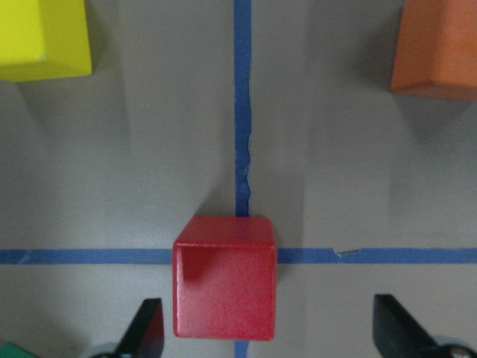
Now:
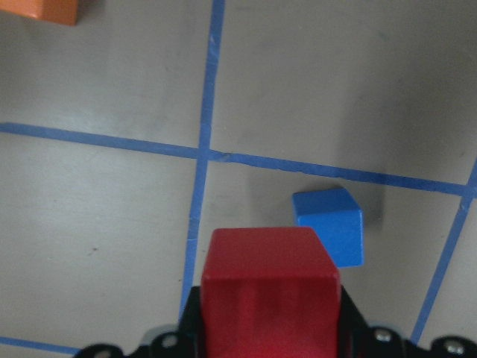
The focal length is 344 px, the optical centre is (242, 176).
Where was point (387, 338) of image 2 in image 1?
on the gripper
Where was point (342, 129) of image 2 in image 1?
out of view
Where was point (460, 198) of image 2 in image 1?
out of view
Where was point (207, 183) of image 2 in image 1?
out of view
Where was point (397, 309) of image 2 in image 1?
out of view
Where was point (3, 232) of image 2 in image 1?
out of view
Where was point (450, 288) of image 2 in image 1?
out of view
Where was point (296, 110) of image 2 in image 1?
out of view
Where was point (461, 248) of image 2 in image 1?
out of view
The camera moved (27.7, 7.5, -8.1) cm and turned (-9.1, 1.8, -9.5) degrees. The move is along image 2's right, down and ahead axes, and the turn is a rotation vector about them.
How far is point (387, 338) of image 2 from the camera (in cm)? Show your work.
In image 1: it moves with the camera, so can't triangulate
Depth ≈ 10.7 cm
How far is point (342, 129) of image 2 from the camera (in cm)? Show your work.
In image 1: out of view, so can't triangulate
Depth ≈ 28.9 cm
